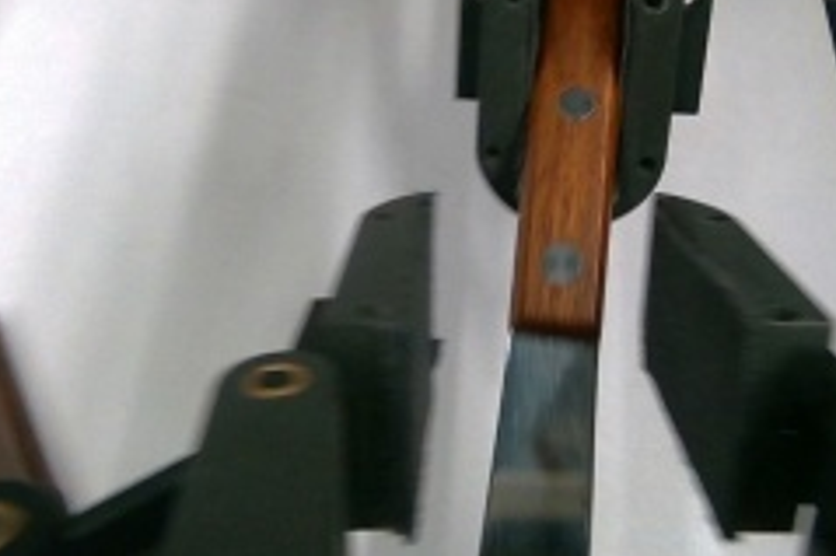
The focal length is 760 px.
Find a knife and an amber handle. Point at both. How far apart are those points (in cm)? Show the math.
Knife: pixel (533, 536), depth ≈ 7.7 cm
Amber handle: pixel (564, 204), depth ≈ 9.2 cm
Offset across the image ≈ 3.4 cm
Depth offset = 9.2 - 7.7 = 1.5 cm
Straight-line distance = √(offset across the image² + depth offset²) = √(3.4² + 1.5²) = 3.7 cm
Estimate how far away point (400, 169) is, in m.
0.191
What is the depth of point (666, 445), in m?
0.163
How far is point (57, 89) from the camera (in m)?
0.200
